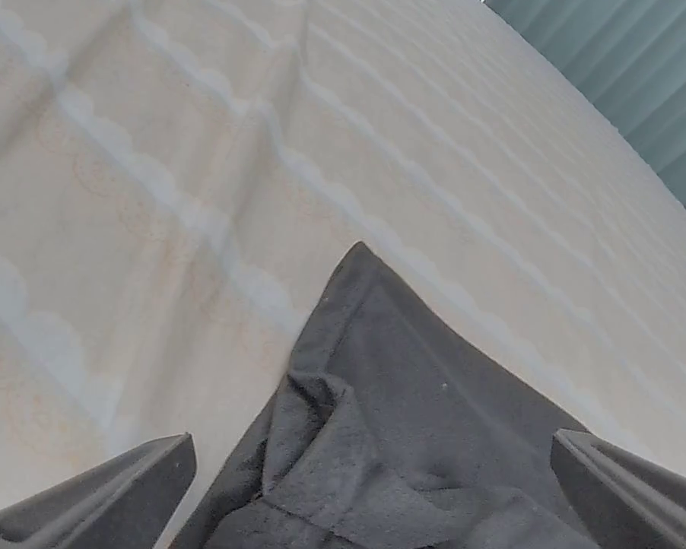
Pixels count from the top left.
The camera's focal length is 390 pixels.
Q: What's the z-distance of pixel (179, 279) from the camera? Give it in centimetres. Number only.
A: 14.4
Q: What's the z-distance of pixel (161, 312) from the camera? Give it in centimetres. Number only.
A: 13.5
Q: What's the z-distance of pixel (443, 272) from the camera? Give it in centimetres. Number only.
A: 22.3
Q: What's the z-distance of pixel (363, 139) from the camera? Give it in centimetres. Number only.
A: 25.5
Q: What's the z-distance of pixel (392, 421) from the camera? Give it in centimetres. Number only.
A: 15.0
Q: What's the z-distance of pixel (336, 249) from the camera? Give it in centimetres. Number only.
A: 19.2
